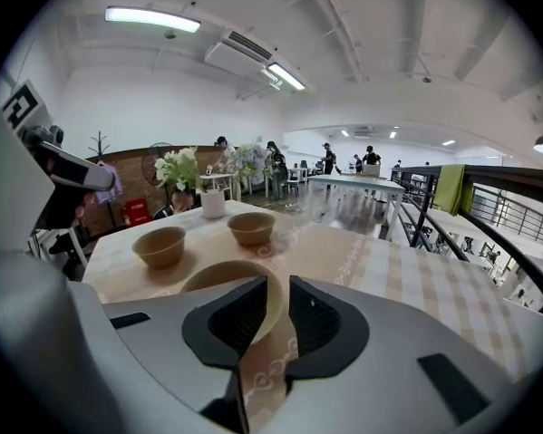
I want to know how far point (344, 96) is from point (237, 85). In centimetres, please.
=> 284.5
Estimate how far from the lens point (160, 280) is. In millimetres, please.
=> 193
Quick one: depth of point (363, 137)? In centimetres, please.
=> 349.3
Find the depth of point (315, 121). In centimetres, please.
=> 343.4
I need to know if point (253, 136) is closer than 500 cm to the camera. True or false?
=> true
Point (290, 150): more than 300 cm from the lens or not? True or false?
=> true
